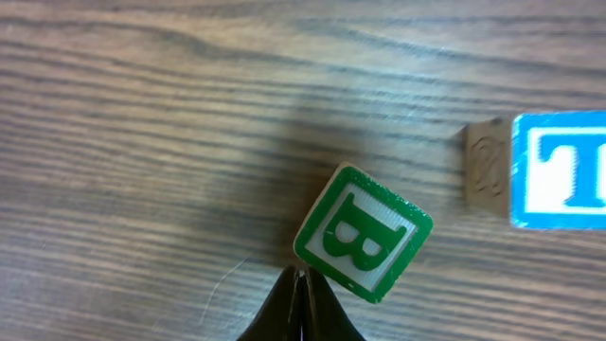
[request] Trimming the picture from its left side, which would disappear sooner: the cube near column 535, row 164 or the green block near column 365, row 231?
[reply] the green block
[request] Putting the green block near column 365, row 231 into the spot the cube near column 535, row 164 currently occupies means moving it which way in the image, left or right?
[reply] right
